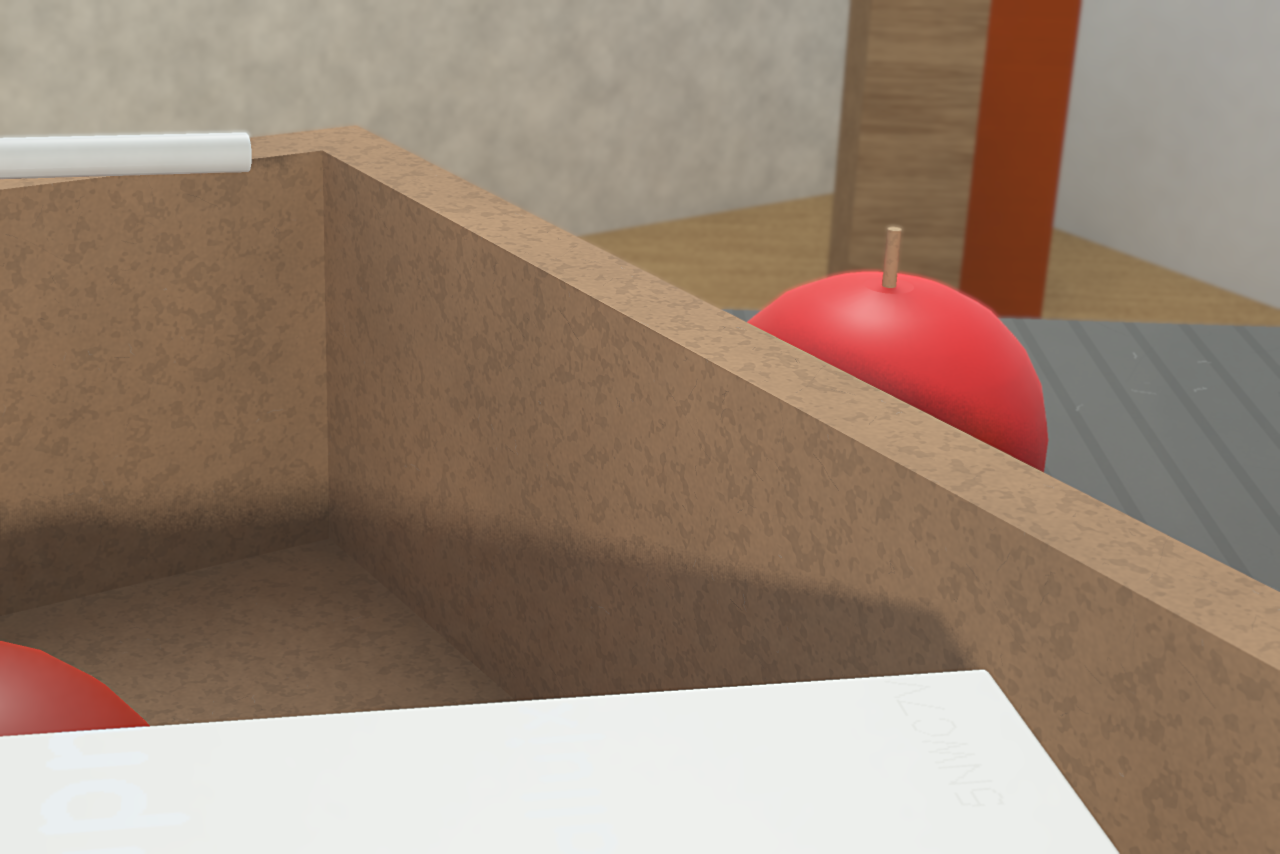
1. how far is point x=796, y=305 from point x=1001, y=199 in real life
Around 267.7 cm.
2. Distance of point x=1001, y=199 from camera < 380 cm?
Yes.
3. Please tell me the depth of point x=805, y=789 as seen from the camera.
Around 16.8 cm.
